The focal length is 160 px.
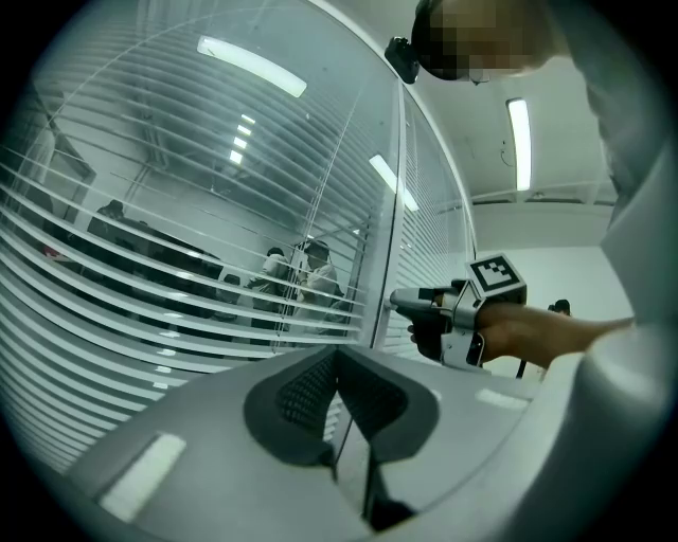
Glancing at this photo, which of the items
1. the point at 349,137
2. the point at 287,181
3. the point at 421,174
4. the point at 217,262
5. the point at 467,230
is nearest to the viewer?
the point at 217,262

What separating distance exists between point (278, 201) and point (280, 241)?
5.0 centimetres

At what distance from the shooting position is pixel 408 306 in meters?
0.23

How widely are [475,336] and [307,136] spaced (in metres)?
0.35

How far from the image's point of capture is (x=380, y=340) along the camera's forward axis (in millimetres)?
266

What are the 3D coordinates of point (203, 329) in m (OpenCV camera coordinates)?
(-0.131, 0.059, 0.122)

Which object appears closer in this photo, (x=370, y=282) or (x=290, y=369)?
(x=290, y=369)

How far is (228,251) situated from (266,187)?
0.09 m

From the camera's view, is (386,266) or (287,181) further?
(386,266)

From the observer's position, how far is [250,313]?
0.509ft

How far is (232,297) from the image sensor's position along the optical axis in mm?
148

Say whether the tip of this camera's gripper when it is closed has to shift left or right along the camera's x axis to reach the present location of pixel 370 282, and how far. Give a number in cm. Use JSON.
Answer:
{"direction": "right", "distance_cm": 4.9}

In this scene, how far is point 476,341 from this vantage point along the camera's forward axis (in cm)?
14.5

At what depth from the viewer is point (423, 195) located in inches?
20.63

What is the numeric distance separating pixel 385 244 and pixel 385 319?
141 mm

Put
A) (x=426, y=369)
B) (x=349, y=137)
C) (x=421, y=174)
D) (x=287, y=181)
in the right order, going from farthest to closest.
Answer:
(x=421, y=174)
(x=349, y=137)
(x=287, y=181)
(x=426, y=369)

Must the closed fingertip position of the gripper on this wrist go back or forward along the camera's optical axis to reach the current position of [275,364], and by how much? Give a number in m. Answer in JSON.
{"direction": "back", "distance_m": 0.039}

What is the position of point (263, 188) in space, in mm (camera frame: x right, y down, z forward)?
(-90, -95, 167)

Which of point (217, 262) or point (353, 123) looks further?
point (353, 123)

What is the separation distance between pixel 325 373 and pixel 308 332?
0.411ft

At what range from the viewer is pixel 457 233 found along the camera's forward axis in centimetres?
87.5

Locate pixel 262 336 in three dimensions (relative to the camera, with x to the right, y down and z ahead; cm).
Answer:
(-8.7, 7.6, 16.3)

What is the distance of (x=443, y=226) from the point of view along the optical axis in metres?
0.67

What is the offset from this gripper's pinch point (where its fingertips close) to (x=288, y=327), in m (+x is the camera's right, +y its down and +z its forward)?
(-0.071, 0.019, 0.077)

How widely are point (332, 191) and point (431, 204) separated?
1.792 feet

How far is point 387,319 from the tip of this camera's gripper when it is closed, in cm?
18.9

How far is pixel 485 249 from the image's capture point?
2.04 m
